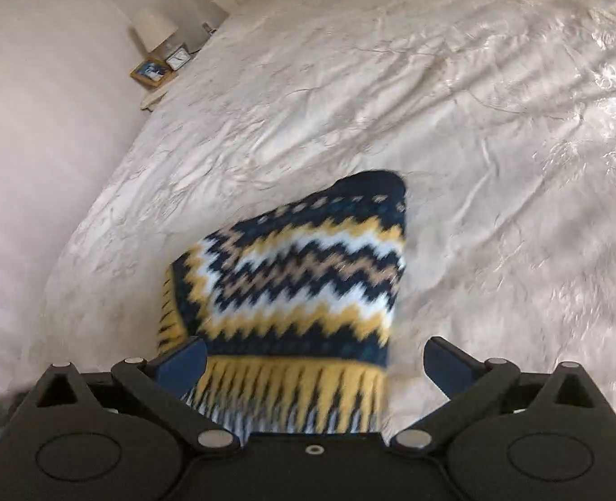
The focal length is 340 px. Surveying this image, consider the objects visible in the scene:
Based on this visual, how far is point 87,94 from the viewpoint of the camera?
1.177 m

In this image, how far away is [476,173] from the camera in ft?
0.783

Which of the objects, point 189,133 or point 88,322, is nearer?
point 88,322

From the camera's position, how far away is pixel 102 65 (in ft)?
4.005

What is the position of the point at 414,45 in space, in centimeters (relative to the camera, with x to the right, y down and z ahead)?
(14.7, -29.1, 39.0)

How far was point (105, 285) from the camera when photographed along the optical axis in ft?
1.499

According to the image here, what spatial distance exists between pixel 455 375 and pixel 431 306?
12.0cm

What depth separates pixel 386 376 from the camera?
8.07 inches

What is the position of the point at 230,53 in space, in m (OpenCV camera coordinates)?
(-0.216, -0.546, 0.793)

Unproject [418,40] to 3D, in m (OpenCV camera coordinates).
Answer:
(0.155, -0.304, 0.392)

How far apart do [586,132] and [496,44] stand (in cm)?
19.3

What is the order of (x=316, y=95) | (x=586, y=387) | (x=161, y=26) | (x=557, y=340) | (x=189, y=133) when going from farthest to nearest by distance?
(x=161, y=26) → (x=189, y=133) → (x=316, y=95) → (x=557, y=340) → (x=586, y=387)

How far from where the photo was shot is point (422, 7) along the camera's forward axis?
0.452 m

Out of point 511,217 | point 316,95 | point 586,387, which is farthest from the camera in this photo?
point 316,95

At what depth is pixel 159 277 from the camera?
387 mm

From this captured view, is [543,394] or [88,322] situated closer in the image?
[543,394]

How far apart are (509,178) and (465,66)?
0.612 ft

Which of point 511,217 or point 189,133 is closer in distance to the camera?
point 511,217

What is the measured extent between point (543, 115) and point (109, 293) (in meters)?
0.582

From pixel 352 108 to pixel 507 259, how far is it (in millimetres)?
259

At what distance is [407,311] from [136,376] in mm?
184

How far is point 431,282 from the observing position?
220 mm

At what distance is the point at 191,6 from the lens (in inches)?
49.55
